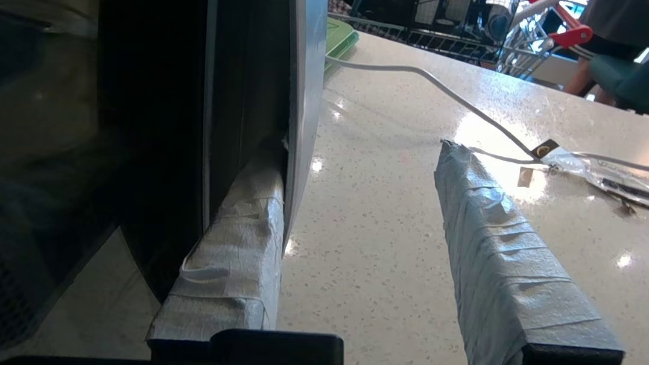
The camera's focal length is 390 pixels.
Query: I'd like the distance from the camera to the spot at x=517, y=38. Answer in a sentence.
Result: The spot at x=517, y=38 sits about 114.9 centimetres away.
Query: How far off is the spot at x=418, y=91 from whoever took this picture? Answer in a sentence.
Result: That's 58.4 centimetres.
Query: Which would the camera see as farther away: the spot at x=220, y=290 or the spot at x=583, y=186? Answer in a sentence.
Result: The spot at x=583, y=186 is further away.
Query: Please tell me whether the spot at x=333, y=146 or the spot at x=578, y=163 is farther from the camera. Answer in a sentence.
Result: The spot at x=578, y=163 is the more distant one.
